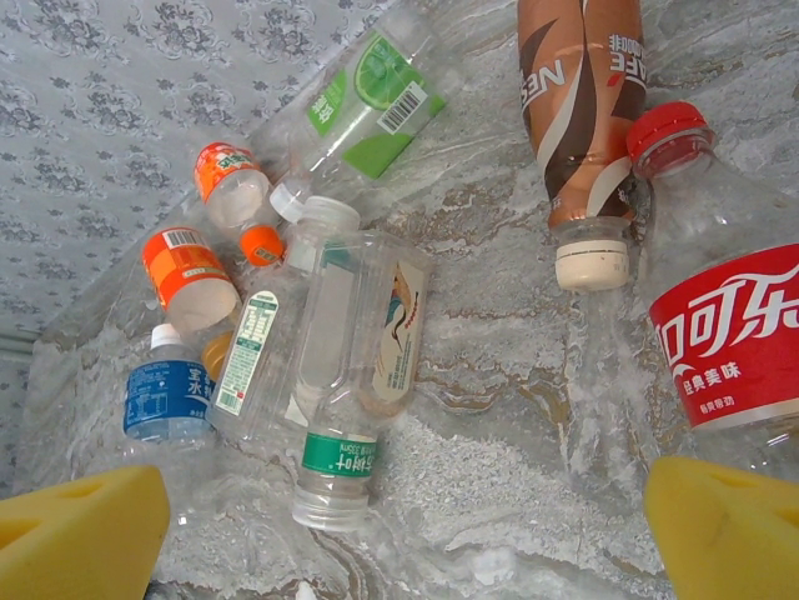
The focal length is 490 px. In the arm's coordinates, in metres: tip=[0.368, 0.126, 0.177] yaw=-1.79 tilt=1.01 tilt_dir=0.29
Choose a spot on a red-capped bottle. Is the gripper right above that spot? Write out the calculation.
Red-capped bottle: pixel (718, 314)
Where the gripper would land: (632, 490)
Error right in the picture ≈ 0.052 m
Error up in the picture ≈ 0.051 m
Picture right, in the arm's axes = (cos(yaw), sin(yaw)) = (cos(-1.79), sin(-1.79)) = (-0.217, -0.976)
Picture up, in the arm's axes = (-sin(yaw), cos(yaw)) = (0.976, -0.217)
Move = error right × picture right + error up × picture up = 0.052 × (-0.217, -0.976) + 0.051 × (0.976, -0.217) = (0.038, -0.062) m
Goal = tip + move = (0.368, 0.126) + (0.038, -0.062) = (0.406, 0.064) m
Distance to move = √(0.038² + (-0.062)²) = 0.073 m
Lined up (within 0.02 m)? 0.073 ≥ 0.02, so no
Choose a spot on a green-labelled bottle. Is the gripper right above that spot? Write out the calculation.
Green-labelled bottle: pixel (376, 105)
Where the gripper would land: (632, 490)
Error right in the picture ≈ -0.095 m
Error up in the picture ≈ 0.228 m
Picture right, in the arm's axes = (cos(yaw), sin(yaw)) = (cos(-1.79), sin(-1.79)) = (-0.217, -0.976)
Picture up, in the arm's axes = (-sin(yaw), cos(yaw)) = (0.976, -0.217)
Move = error right × picture right + error up × picture up = -0.095 × (-0.217, -0.976) + 0.228 × (0.976, -0.217) = (0.243, 0.043) m
Goal = tip + move = (0.368, 0.126) + (0.243, 0.043) = (0.611, 0.169) m
Distance to move = √(0.243² + 0.043²) = 0.247 m
Lined up (within 0.02 m)? 0.247 ≥ 0.02, so no
